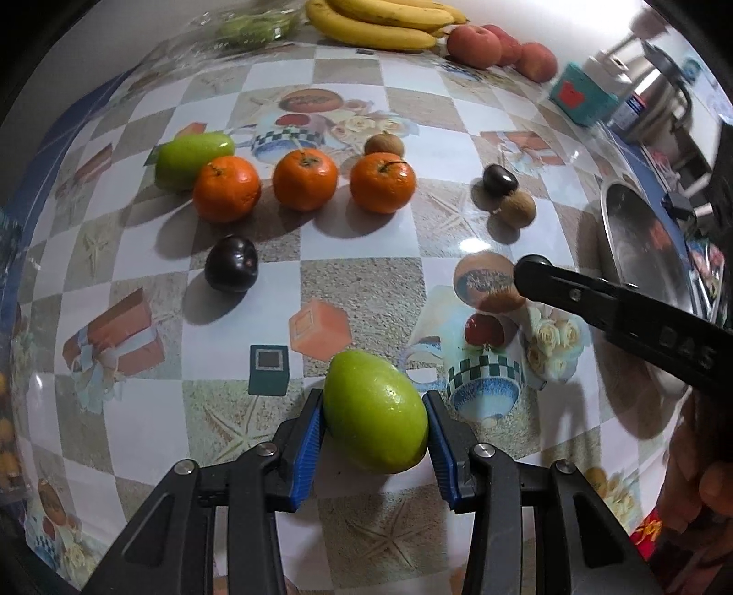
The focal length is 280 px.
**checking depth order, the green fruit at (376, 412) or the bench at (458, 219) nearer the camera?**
green fruit

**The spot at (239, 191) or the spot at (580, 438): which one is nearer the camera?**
spot at (239, 191)

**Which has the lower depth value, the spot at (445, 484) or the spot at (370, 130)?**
spot at (445, 484)

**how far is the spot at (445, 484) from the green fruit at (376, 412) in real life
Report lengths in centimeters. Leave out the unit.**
3.4

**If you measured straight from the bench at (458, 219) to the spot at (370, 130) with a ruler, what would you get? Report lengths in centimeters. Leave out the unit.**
9.7

